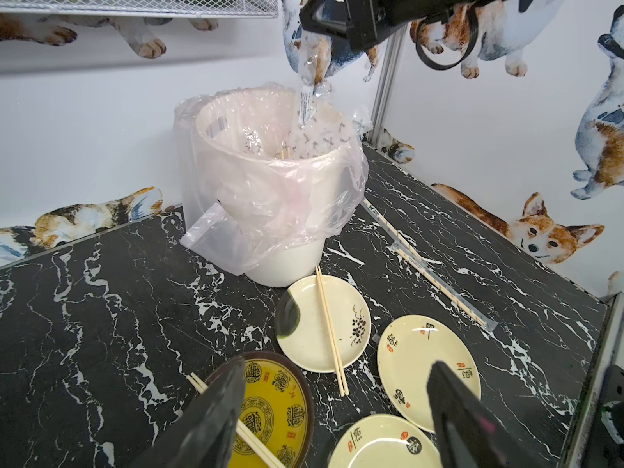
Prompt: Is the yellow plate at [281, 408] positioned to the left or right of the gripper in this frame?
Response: From what I can see, left.

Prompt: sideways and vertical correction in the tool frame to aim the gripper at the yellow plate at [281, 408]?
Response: Shift 7.3 cm to the left and 25.1 cm down.

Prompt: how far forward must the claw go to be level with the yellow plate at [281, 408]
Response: Roughly 13.6 cm.

